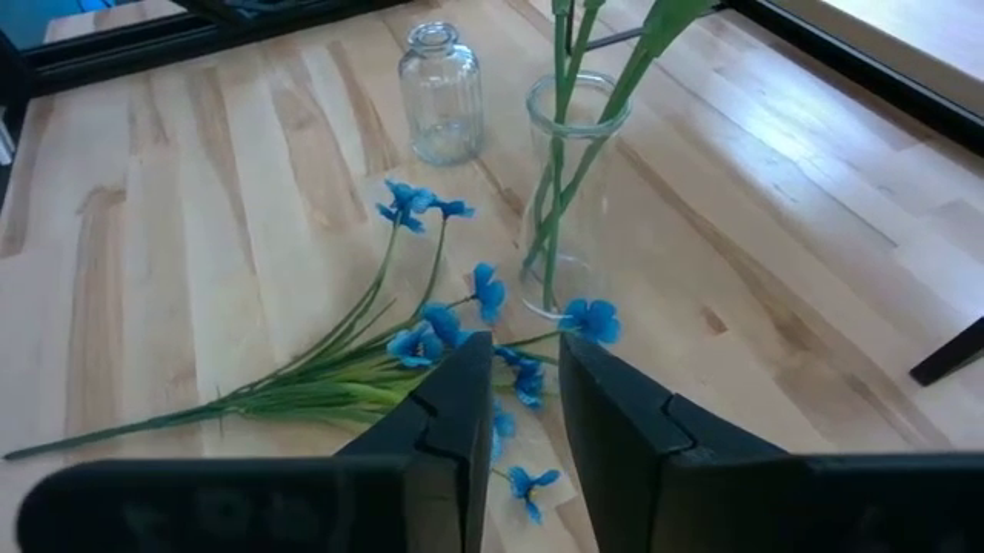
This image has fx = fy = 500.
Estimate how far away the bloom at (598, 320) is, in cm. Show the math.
Physical size ≈ 3.4 cm
Edges: (566, 310), (620, 328)
Size in the image = √((620 − 566)² + (328 − 310)²) = 57 px
Distance from the camera = focal length × physical size / size in the image = 500 × 3.4 / 57 = 29.8 cm
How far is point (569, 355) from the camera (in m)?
0.09
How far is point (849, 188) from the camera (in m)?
0.37
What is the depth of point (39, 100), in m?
0.50
